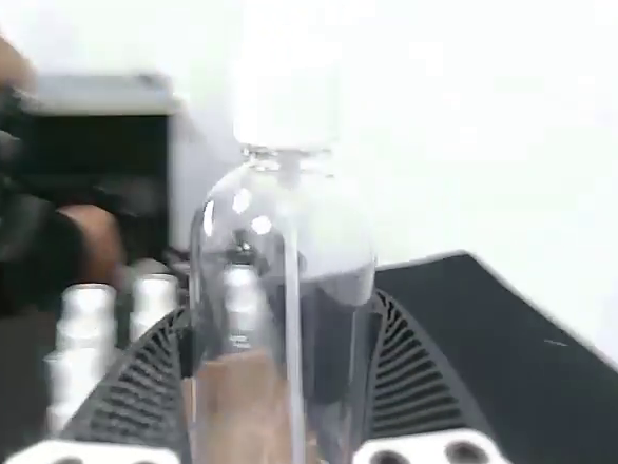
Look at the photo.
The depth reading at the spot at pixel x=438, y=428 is 8.7 centimetres.
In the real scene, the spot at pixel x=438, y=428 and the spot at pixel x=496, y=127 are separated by 54.6 centimetres, point to point.
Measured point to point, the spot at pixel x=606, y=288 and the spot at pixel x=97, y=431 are 55.3 centimetres apart.
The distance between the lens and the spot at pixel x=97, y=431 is 8.4 centimetres.
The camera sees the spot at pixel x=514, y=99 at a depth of 54.6 centimetres.
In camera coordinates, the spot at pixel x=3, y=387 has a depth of 38.4 centimetres.
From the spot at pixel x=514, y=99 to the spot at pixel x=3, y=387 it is 57.5 centimetres.
